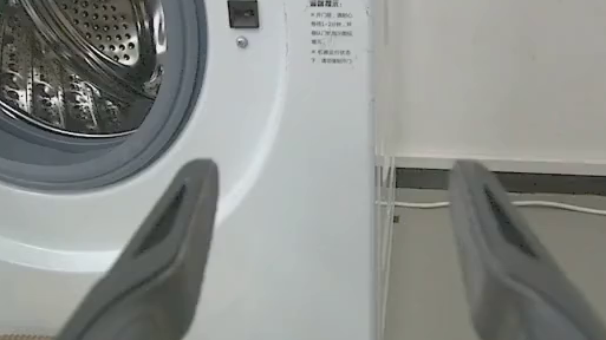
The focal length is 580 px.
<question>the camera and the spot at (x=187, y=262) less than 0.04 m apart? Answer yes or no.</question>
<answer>No</answer>
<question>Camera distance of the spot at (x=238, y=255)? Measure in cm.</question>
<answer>Close to 51.3 cm.</answer>
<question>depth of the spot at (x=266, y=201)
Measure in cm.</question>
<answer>Maybe 47.8 cm.</answer>
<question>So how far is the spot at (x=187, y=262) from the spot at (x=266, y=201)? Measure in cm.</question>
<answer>Roughly 39.3 cm in a straight line.</answer>
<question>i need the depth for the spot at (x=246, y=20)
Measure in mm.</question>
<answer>The camera is 420 mm from the spot at (x=246, y=20).</answer>
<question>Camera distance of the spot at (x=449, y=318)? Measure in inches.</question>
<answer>The spot at (x=449, y=318) sits about 31.2 in away.</answer>
